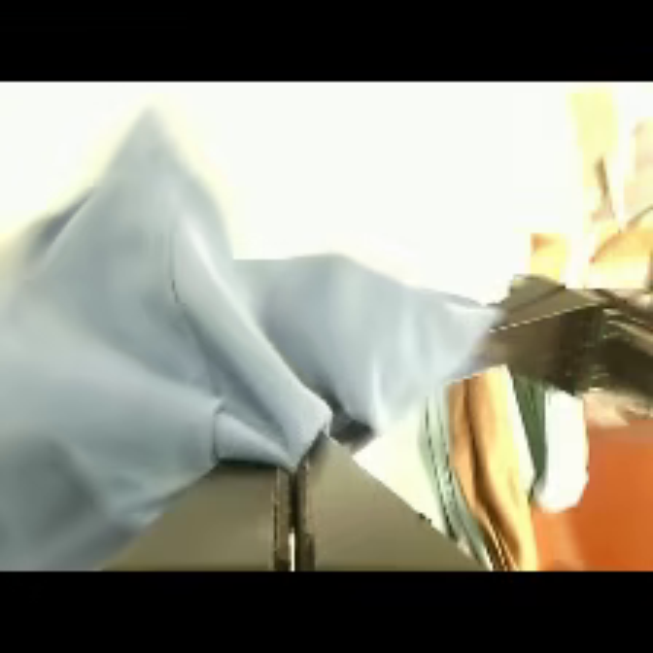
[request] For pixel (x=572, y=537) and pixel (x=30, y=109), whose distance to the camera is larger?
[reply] pixel (x=572, y=537)
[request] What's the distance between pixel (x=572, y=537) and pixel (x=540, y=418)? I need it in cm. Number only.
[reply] 42.7
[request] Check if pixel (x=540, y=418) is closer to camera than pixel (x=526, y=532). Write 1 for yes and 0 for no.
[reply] 0
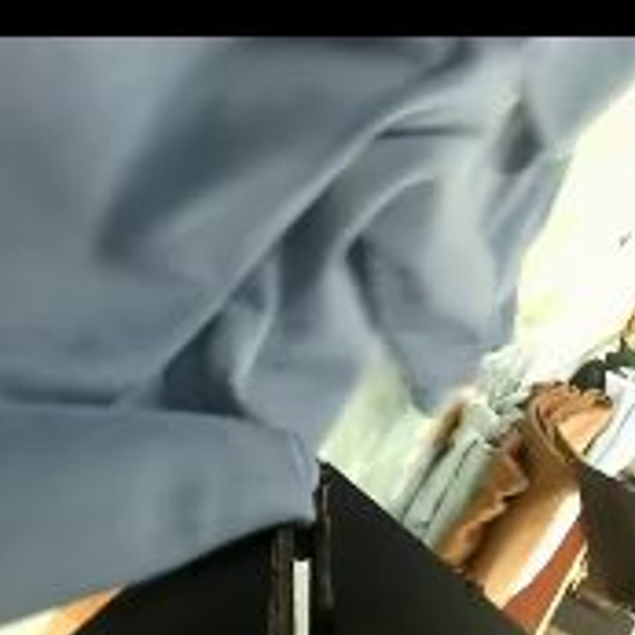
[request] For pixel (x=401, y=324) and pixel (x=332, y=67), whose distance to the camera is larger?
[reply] pixel (x=401, y=324)
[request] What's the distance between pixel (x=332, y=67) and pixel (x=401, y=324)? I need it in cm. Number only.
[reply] 13.0
